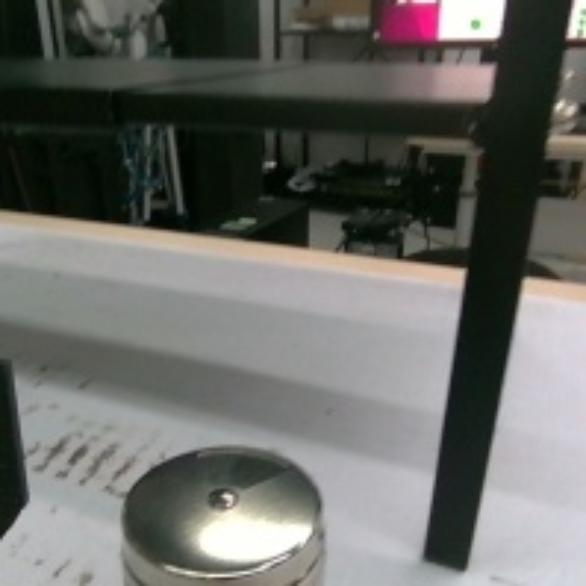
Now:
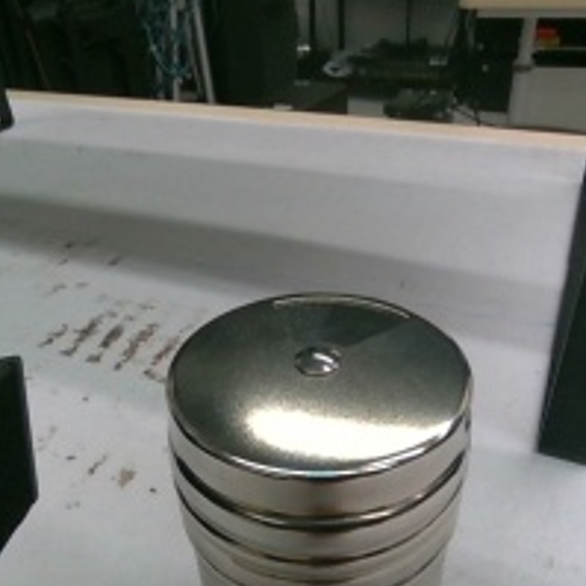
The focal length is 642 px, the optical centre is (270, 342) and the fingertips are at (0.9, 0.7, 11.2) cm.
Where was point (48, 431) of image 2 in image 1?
[19, 539]
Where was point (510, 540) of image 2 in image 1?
out of view
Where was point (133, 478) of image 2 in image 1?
[92, 580]
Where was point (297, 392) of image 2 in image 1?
[208, 520]
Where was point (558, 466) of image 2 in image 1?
[438, 572]
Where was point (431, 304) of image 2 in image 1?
[351, 431]
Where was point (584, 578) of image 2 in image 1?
out of view
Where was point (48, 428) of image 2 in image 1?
[19, 536]
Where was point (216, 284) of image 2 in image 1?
[171, 408]
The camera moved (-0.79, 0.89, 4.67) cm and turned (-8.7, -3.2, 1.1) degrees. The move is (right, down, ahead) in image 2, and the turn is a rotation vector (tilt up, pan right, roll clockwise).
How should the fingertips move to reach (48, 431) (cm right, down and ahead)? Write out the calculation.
Same point in image 1: (19, 539)
Lens distortion: small
With the camera's turn undone = (19, 539) rotated by (8.7, 3.2, -1.1) degrees = (70, 438)
Parallax in x = 70 - 48 = 22 px
Pixels from centre = 70 - 270 = -200 px
Depth = (focal length * move right - pixels from centre * move ahead) / parallax = (642 * (-0.79) - (-200) * 4.67) / 22 = (-507.18 - (-934)) / 22 = 426.82 / 22 = 19.4 cm
Right of the camera = (x - centre x) * depth / focal length = (48 - 270) * 19.4 / 642 = -6.7 cm
Down from the camera = (y - centre y) * depth / focal length = (431 - 342) * 19.4 / 642 = 2.7 cm
From the fingertips = (right, down, depth) - fingertips = (-6.7, 2.7, 19.4) - (0.9, 0.7, 11.2) = (-7.6, 2.0, 8.2) cm
Would closing now pinch that exact spot? no
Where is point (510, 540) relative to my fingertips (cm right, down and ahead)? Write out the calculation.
Same point in image 1: out of view, so can't triangulate
Estimated depth ≈ 15.5 cm
Right of the camera = (x - centre x) * depth / focal length = (510 - 270) * 15.5 / 642 = 5.8 cm
Down from the camera = (y - centre y) * depth / focal length = (540 - 342) * 15.5 / 642 = 4.8 cm
From the fingertips = (right, down, depth) - fingertips = (5.8, 4.8, 15.5) - (0.9, 0.7, 11.2) = (4.9, 4.1, 4.3) cm
Would closing now pinch that exact spot? no
